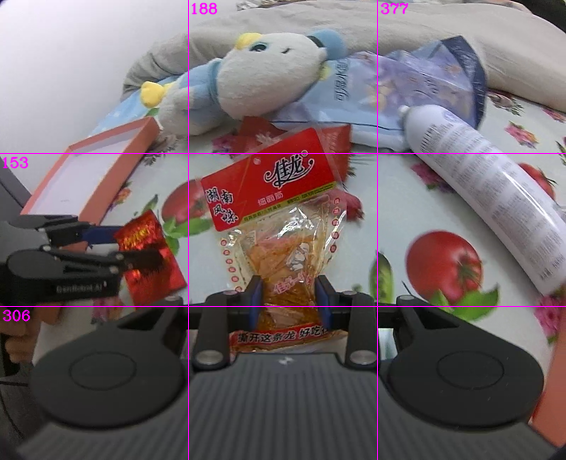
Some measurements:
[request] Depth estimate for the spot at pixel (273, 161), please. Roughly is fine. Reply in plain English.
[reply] The spot at pixel (273, 161) appears at a camera distance of 17 cm.
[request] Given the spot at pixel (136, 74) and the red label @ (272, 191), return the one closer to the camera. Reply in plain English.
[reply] In the depth comparison of the spot at pixel (136, 74) and the red label @ (272, 191), the closer one is the red label @ (272, 191).
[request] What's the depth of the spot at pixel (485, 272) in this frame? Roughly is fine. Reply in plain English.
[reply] The camera depth at the spot at pixel (485, 272) is 16 cm.
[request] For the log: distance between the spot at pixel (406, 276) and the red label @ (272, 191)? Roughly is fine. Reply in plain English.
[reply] A straight line from the spot at pixel (406, 276) to the red label @ (272, 191) would be 11 cm long.
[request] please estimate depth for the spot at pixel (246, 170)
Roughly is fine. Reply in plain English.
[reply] The spot at pixel (246, 170) has a depth from the camera of 18 cm.
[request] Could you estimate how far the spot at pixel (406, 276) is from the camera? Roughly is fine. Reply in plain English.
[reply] The spot at pixel (406, 276) has a depth from the camera of 18 cm.
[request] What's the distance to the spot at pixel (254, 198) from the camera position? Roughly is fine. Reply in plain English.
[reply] In camera coordinates, the spot at pixel (254, 198) has a depth of 18 cm.
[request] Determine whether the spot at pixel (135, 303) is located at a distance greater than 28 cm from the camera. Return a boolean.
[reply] false
